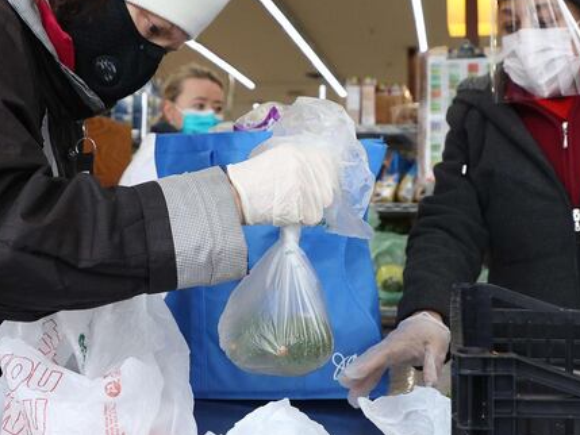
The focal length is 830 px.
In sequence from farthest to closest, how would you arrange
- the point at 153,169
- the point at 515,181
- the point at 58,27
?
the point at 515,181
the point at 153,169
the point at 58,27

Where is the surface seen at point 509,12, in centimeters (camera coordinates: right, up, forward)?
(52, 48, 195)

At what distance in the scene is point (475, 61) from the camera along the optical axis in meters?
4.34

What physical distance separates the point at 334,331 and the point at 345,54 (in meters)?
13.4

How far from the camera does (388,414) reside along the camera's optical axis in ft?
3.87

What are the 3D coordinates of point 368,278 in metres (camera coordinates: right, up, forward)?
(0.14, -0.11, 1.53)

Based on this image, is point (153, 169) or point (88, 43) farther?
point (153, 169)

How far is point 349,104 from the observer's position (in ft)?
15.8

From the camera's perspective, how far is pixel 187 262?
0.93 metres

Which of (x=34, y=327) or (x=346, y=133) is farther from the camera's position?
(x=346, y=133)

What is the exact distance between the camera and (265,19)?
11.9 metres

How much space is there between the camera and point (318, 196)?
110 cm

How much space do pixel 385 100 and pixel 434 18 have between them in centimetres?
788

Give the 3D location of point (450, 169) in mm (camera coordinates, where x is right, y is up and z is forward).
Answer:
(382, 115, 1972)

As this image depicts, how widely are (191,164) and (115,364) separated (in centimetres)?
54

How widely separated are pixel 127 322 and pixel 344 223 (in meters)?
0.41

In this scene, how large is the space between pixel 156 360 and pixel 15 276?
0.31 m

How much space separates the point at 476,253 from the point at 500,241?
0.11 metres

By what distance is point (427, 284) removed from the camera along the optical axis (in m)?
1.62

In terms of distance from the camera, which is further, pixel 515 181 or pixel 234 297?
pixel 515 181

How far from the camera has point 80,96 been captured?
1249 mm

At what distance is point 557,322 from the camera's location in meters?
0.90

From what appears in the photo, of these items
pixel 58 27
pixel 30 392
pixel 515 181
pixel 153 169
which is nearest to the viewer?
pixel 30 392
